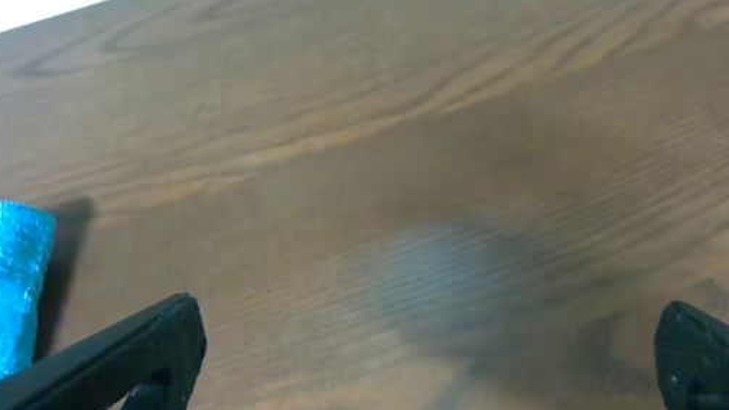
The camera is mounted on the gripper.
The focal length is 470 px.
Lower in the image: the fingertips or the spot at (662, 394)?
The spot at (662, 394).
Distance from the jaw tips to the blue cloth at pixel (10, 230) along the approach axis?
Around 7.0 in.
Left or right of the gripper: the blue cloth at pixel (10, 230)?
Left.
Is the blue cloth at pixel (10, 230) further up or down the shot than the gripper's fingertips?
Up.
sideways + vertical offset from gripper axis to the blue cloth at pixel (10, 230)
10.4 in to the left, 3.5 in down.
